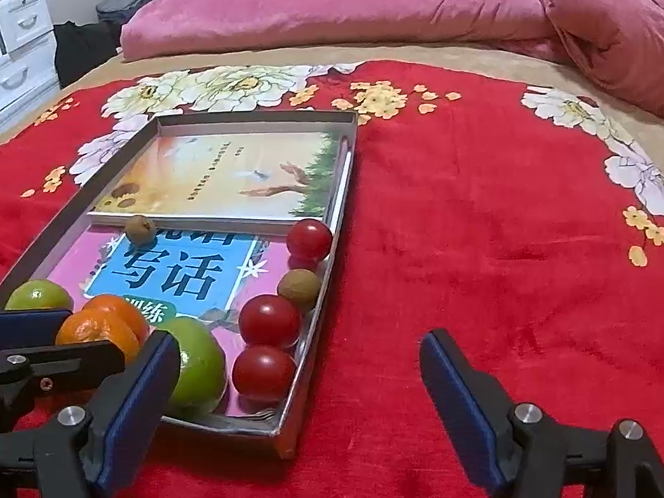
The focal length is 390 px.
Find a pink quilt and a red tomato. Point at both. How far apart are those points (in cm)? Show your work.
Pink quilt: at (598, 28), depth ≈ 37.9 cm
Red tomato: at (269, 321), depth ≈ 19.2 cm
Gap across the image ≈ 55.0 cm
Depth gap = 37.9 - 19.2 = 18.7 cm
Distance = √(gap across the image² + depth gap²) = √(55.0² + 18.7²) = 58.1 cm
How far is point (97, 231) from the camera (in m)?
0.302
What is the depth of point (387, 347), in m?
0.197
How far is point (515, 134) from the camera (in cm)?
32.4
